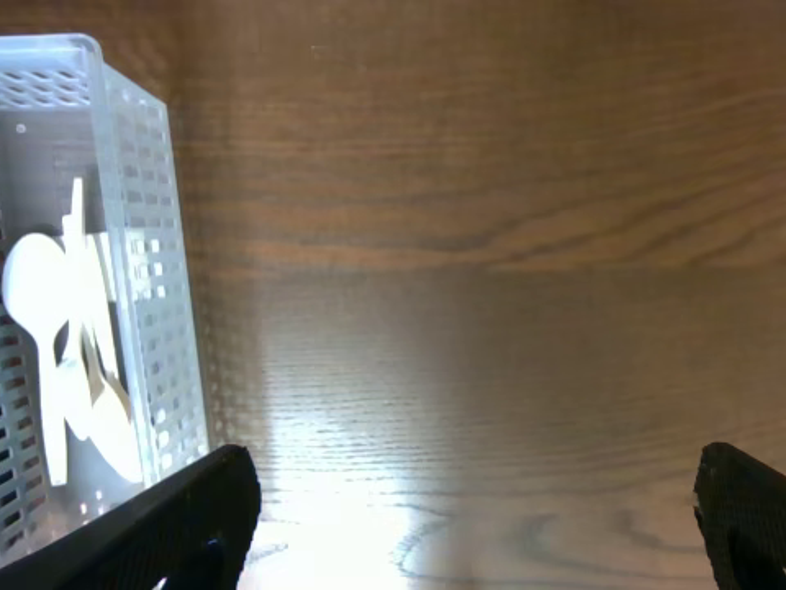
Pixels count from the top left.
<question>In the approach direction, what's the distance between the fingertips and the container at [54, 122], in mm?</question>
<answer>About 274 millimeters along the axis.</answer>
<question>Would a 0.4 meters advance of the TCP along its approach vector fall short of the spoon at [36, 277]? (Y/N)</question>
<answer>N.</answer>
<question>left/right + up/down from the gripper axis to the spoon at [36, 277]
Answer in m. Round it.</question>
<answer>Shift 0.27 meters left and 0.06 meters down.</answer>
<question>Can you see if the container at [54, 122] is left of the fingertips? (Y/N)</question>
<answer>Y.</answer>
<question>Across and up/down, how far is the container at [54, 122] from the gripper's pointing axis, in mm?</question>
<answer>Move 263 millimeters left and 31 millimeters up.</answer>
